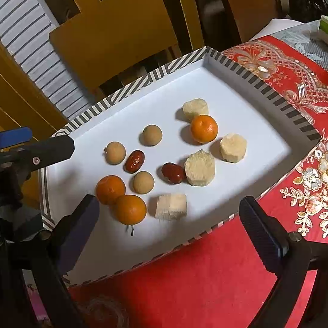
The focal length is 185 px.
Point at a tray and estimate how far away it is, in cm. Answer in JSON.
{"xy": [139, 82], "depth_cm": 26.6}
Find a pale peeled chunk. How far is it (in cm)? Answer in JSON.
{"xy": [170, 206], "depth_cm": 16.5}
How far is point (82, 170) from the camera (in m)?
0.25
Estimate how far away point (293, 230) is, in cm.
14.2
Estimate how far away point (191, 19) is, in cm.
63.6
